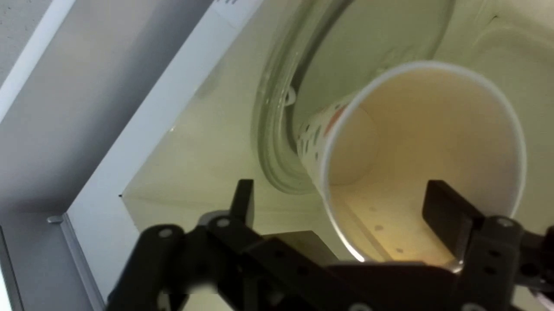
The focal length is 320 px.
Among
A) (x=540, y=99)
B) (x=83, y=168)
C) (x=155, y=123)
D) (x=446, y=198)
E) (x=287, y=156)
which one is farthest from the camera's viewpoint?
(x=540, y=99)

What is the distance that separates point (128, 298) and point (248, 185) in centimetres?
7.5

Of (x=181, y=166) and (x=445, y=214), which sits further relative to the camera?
(x=181, y=166)

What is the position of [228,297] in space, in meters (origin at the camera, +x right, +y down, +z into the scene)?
(-0.017, 0.048, 0.109)

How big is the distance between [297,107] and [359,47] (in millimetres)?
60

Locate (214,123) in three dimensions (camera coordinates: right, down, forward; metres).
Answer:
(-0.037, -0.019, 0.184)

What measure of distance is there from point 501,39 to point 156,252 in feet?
1.398

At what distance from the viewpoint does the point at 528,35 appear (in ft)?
1.117

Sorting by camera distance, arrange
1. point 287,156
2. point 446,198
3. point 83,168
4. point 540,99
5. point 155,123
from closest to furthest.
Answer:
1. point 446,198
2. point 155,123
3. point 83,168
4. point 287,156
5. point 540,99

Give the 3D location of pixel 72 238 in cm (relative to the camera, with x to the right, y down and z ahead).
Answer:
(-12.1, 4.8, 18.5)

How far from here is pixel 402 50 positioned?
25.8 cm

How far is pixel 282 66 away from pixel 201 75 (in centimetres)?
4.8

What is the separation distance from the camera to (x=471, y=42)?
34.4 cm

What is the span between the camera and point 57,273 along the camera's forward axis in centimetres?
16.6

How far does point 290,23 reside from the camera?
16.8cm

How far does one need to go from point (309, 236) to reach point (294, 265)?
23.9 cm

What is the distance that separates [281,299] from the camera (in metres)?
0.081

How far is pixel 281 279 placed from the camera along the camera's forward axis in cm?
8.0

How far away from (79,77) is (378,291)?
0.171m

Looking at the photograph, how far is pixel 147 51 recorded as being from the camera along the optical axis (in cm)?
17.8

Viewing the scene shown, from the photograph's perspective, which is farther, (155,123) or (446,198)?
(155,123)

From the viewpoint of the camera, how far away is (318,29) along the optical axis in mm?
182

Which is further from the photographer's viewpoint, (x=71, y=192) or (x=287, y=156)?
(x=287, y=156)
